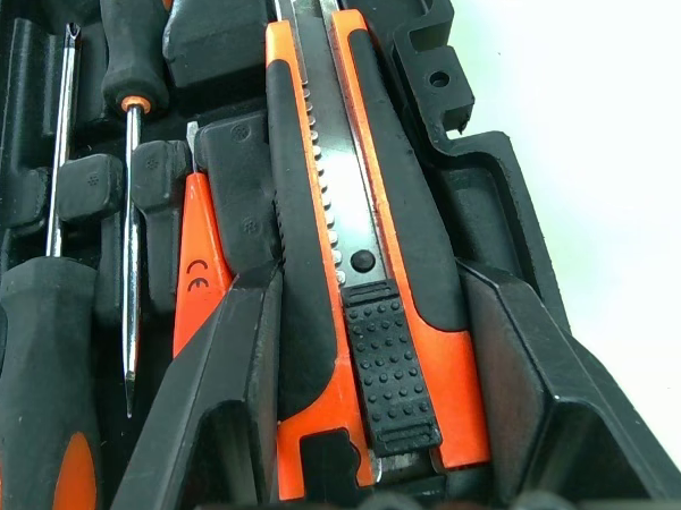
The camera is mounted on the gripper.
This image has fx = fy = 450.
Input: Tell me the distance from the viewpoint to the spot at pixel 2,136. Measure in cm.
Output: 13.3 centimetres.
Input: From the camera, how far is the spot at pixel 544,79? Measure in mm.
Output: 139 millimetres.
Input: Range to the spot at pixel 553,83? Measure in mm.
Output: 139 millimetres.
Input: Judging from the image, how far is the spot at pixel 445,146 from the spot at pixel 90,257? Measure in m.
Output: 0.100 metres.
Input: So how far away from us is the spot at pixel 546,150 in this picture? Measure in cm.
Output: 13.1 centimetres.
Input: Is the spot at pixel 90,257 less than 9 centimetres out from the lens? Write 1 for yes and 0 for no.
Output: 0
